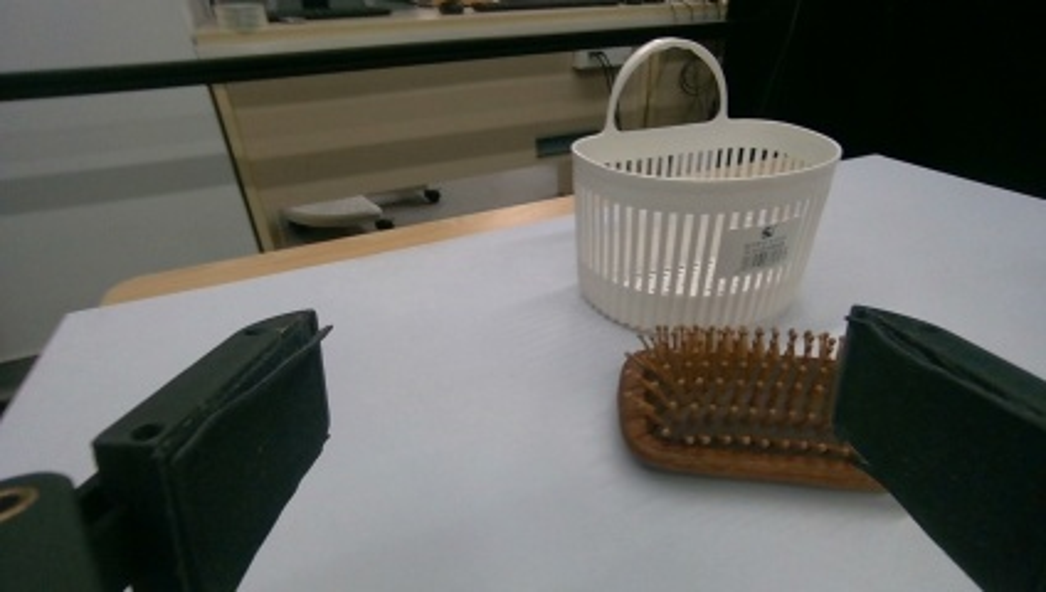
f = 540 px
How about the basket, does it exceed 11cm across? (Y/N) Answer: Y
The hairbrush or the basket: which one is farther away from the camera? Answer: Of the hairbrush and the basket, the more distant from the viewpoint is the basket.
